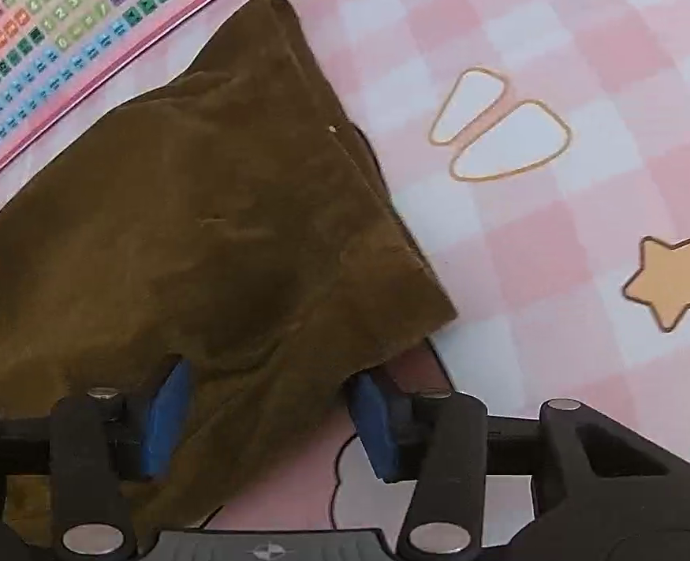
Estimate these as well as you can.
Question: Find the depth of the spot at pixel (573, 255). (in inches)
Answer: About 6.1 inches from the camera.

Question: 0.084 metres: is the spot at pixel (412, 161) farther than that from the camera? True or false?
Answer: true

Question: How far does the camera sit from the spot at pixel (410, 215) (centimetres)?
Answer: About 18.7 centimetres.

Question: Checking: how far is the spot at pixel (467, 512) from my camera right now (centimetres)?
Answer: Looks like 6.7 centimetres.

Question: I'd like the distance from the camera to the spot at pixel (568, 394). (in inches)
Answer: 5.6 inches or so.

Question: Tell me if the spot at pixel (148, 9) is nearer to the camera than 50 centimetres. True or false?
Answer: true

